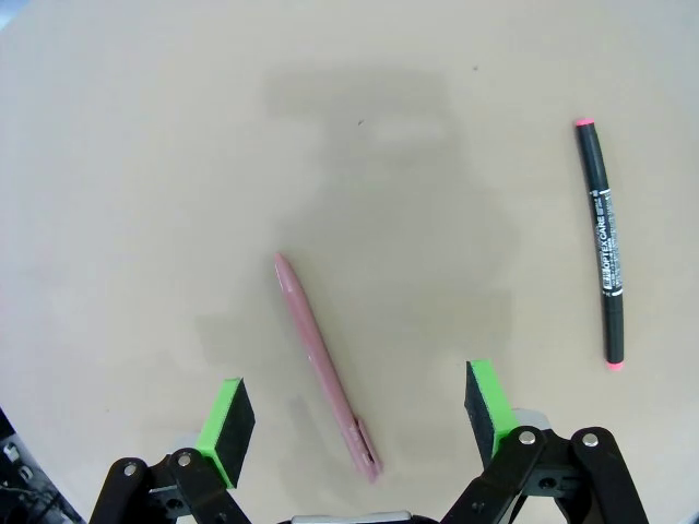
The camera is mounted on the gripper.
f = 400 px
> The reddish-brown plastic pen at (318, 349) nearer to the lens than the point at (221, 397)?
nope
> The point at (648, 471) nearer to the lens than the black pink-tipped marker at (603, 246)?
nope
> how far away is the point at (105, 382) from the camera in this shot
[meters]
0.208
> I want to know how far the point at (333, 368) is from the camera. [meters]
0.194
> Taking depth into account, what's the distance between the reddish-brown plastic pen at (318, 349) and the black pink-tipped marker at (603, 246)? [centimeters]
14.9
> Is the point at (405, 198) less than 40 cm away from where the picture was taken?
yep
